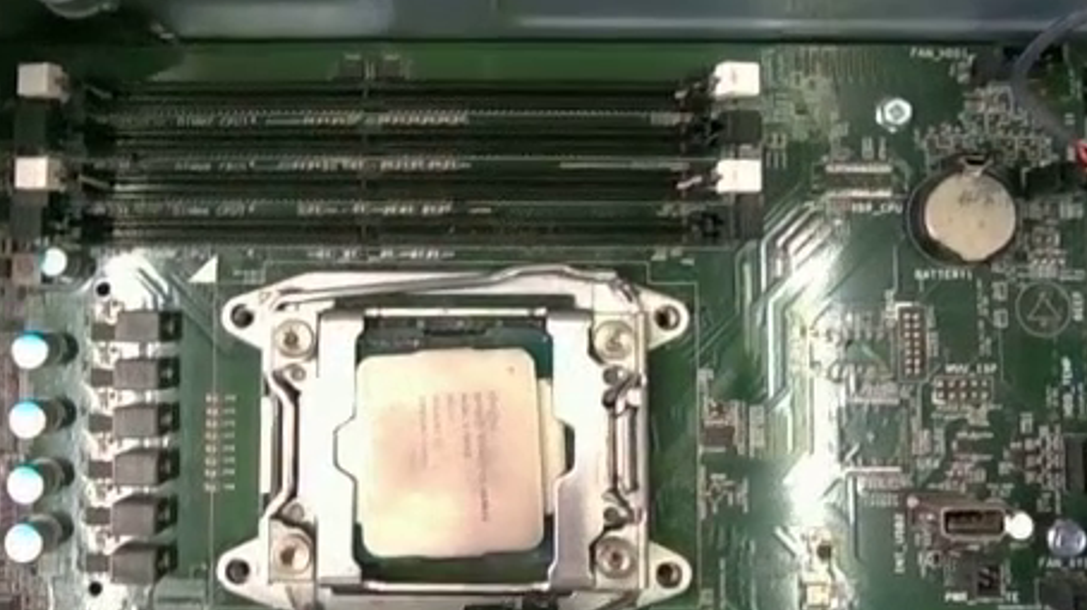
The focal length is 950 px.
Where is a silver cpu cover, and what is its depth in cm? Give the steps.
Pixel: (606, 443)
Opposite edges: (262, 440), (647, 447)
Size in the image = √((647 - 262)² + (447 - 440)²) = 385 px
Actual size ≈ 8.3 cm
Depth = focal length × actual size / size in the image = 950 × 8.3 / 385 = 20.5 cm
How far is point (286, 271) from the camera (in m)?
0.21
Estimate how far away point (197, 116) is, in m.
0.21
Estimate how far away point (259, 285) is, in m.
0.21
